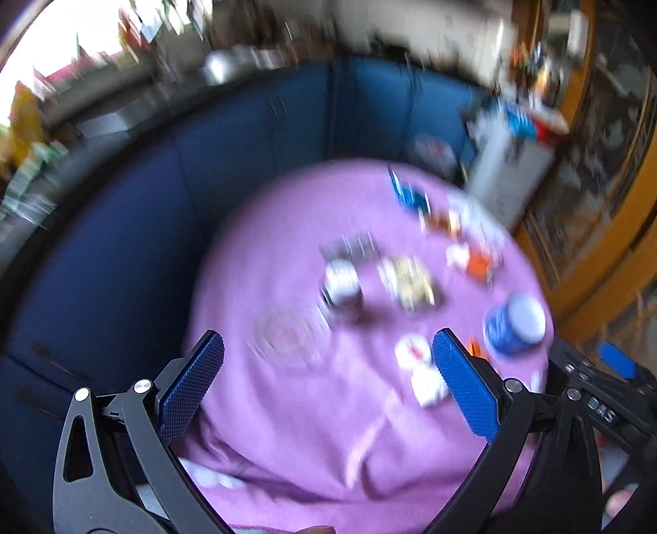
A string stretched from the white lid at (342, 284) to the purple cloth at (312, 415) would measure 14 centimeters.
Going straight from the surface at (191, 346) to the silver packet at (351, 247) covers 24 centimeters.
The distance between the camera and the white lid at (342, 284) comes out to 26 centimeters.
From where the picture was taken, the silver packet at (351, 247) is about 34 centimeters away.
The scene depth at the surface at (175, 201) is 34 centimeters.
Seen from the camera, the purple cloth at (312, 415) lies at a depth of 22 centimeters.
